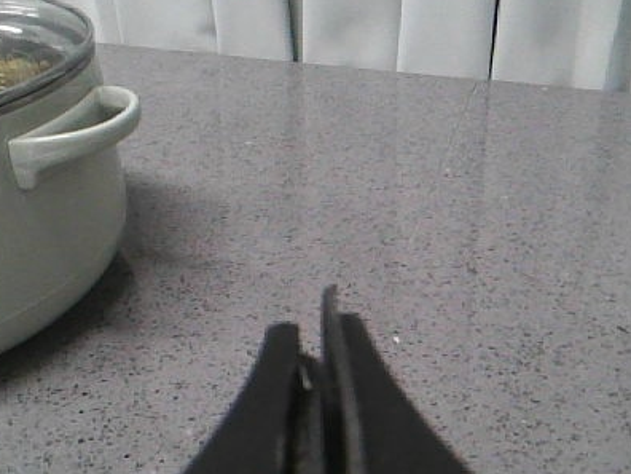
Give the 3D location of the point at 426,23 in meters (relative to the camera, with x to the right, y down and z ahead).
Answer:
(0.106, -0.204, 0.736)

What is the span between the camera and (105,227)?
0.424m

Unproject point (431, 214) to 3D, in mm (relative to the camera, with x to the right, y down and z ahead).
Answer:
(77, -15, 528)

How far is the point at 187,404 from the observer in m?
0.379

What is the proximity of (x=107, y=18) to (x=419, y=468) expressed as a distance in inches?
33.09

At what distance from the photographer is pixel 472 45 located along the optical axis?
735 mm

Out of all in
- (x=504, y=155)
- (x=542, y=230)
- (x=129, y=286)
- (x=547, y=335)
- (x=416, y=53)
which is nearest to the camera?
(x=547, y=335)

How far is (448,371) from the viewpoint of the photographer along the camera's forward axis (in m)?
0.398

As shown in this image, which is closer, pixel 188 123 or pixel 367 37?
pixel 188 123

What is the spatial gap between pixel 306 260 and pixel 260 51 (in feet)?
1.274

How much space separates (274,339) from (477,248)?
0.399 metres

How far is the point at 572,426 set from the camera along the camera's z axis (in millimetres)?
366

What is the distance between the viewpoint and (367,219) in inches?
20.65

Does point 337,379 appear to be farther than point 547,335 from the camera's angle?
No

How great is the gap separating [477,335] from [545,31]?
396 mm

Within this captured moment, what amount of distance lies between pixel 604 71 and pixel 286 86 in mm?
292

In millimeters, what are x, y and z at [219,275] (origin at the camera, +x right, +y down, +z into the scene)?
(-57, 23, 469)

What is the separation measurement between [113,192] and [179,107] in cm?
28.0

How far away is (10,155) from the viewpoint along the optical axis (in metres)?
0.342

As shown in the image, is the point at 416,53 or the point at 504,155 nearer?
the point at 504,155

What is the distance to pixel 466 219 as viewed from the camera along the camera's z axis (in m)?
0.524

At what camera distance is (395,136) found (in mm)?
637

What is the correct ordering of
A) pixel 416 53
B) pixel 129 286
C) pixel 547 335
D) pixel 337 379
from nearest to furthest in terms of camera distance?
pixel 337 379, pixel 547 335, pixel 129 286, pixel 416 53
